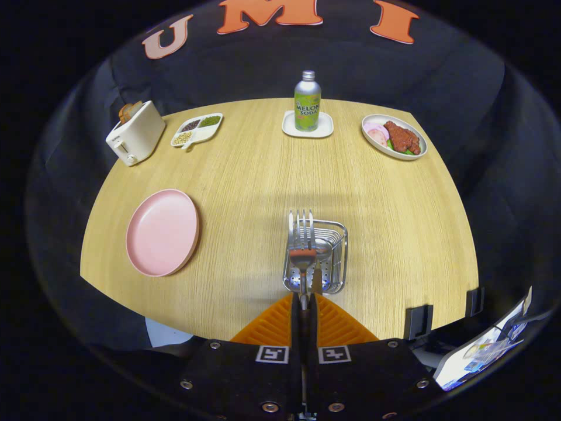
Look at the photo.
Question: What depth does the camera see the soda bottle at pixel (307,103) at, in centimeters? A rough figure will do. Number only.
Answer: 38

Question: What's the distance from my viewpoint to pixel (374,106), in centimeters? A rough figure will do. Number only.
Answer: 54

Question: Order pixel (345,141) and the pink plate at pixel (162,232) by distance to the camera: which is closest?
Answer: pink plate at pixel (162,232)

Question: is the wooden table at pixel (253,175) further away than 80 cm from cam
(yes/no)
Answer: No

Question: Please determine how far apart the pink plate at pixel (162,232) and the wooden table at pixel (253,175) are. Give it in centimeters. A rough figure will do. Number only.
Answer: 26

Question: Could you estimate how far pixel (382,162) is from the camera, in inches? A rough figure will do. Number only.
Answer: 16

